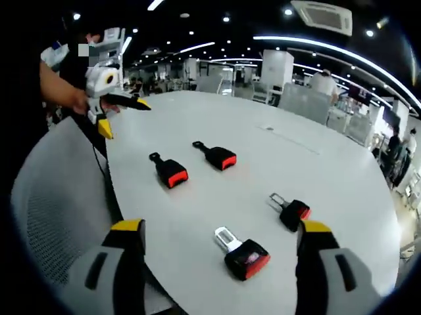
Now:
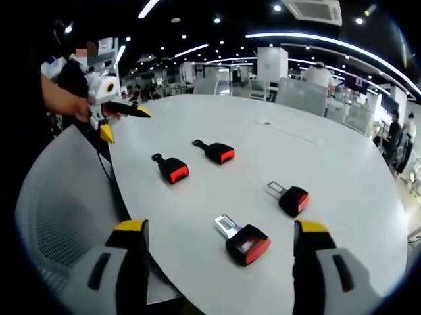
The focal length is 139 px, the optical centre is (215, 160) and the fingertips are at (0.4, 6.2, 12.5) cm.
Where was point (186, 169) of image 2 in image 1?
[185, 174]
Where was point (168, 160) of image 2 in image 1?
[166, 161]
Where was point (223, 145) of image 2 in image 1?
[225, 150]
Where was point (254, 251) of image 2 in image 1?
[254, 267]
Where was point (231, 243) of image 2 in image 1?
[231, 257]
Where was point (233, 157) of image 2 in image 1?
[235, 164]
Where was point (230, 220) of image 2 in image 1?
[230, 233]
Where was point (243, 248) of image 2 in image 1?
[243, 263]
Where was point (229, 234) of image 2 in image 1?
[229, 248]
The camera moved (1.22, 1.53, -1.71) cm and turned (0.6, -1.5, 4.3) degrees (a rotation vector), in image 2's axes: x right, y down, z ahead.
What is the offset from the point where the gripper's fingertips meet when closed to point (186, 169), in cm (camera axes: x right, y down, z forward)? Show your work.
Match in image 1: (185, 174)
Lens distortion: small
With the camera's turn undone = (185, 174) rotated by (-0.6, 1.5, -4.3) degrees = (190, 177)
Shift in y = 177 - 169 = 8 px, too small to triangulate
Estimated depth ≈ 29.6 cm
Right of the camera = (x - centre x) × depth / focal length = (186 - 215) × 29.6 / 139 = -6.2 cm
Down from the camera = (y - centre y) × depth / focal length = (169 - 160) × 29.6 / 139 = 1.9 cm
From the fingertips = (right, down, depth) - fingertips = (-6.2, 1.9, 29.6) - (0.4, 6.2, 12.5) = (-6.6, -4.3, 17.1) cm
Between the fingers? no
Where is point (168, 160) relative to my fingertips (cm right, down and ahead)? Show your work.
Match in image 1: (166, 161)
Lens distortion: small
With the camera's turn undone = (166, 161) rotated by (-0.6, 1.5, -4.3) degrees = (170, 166)
Shift in y = 166 - 160 = 6 px, too small to triangulate
Estimated depth ≈ 32.0 cm
Right of the camera ≈ -11.3 cm
Down from the camera ≈ -0.1 cm
From the fingertips = (right, down, depth) - fingertips = (-11.3, -0.1, 32.0) - (0.4, 6.2, 12.5) = (-11.7, -6.3, 19.5) cm
Between the fingers? no
